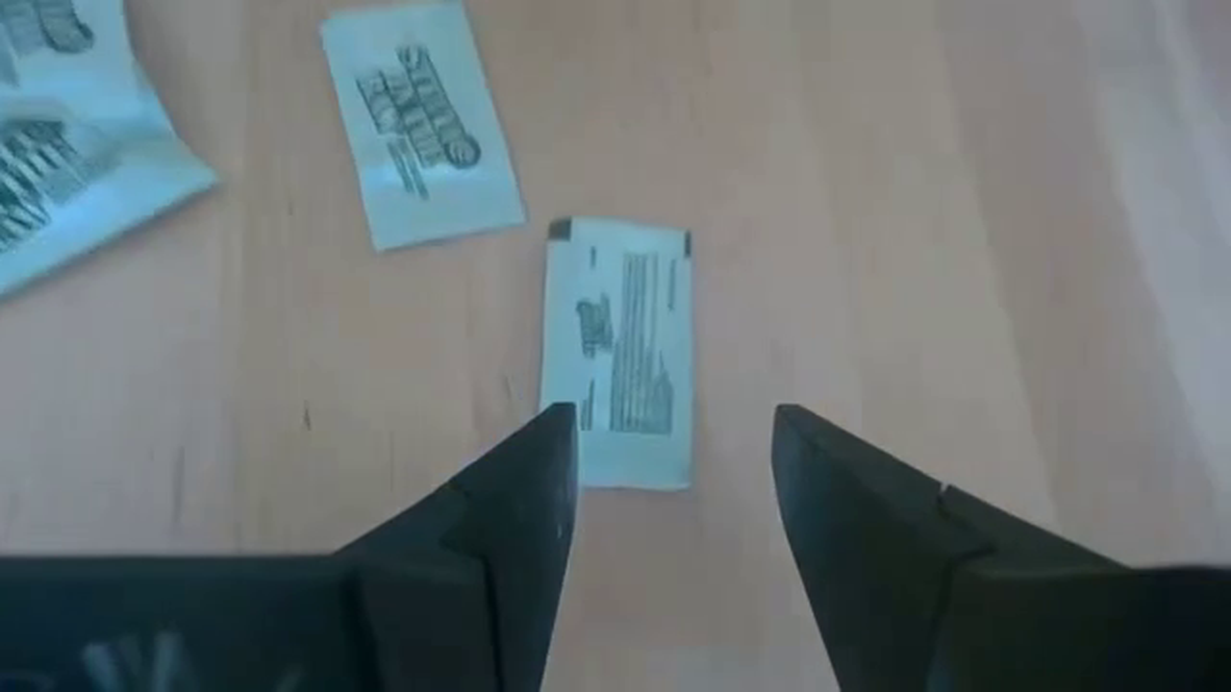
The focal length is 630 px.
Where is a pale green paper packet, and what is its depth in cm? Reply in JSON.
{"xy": [433, 166], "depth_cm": 14.6}
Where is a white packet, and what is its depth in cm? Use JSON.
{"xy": [66, 49], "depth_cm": 13.1}
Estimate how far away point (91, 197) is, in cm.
12.8
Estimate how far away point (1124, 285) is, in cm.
17.3
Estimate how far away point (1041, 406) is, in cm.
16.0
